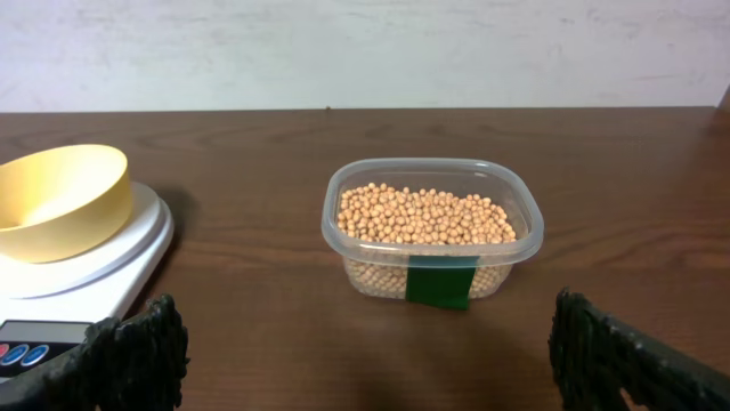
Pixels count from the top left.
Pulling the bowl at (64, 184) toward the side edge of the photo it's closest to: left or right?
left
If one arm comes in from the left edge of the photo and another from the right, which arm is farther from the bowl at (64, 184), right or left?
right
